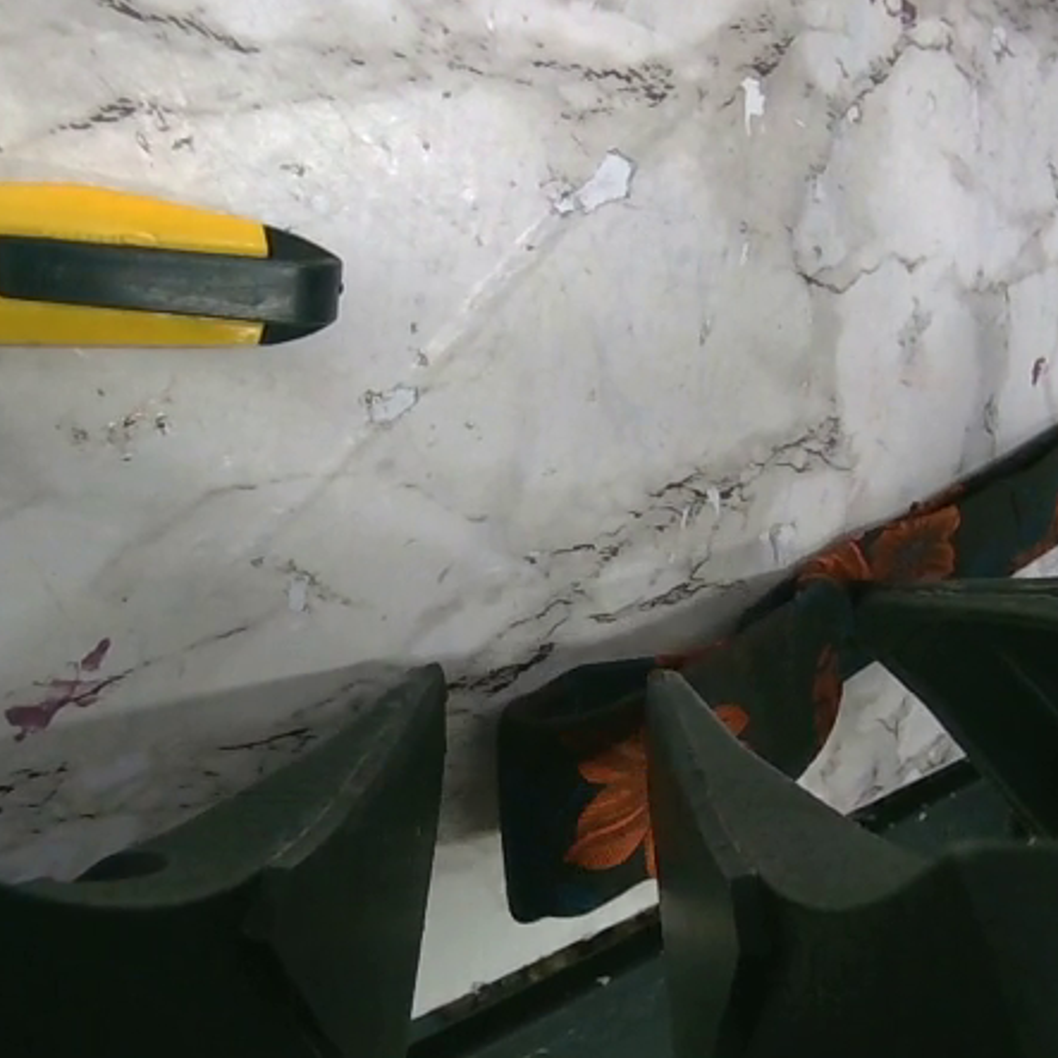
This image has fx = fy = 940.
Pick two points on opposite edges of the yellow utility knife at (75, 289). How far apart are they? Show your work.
Actual span ≈ 1.6 cm
Endpoints: (74, 345), (78, 188)
Span in the image = √((78 − 74)² + (345 − 188)²) = 157 px
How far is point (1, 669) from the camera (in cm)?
11.0
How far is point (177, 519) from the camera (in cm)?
12.0
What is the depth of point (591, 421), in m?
0.167
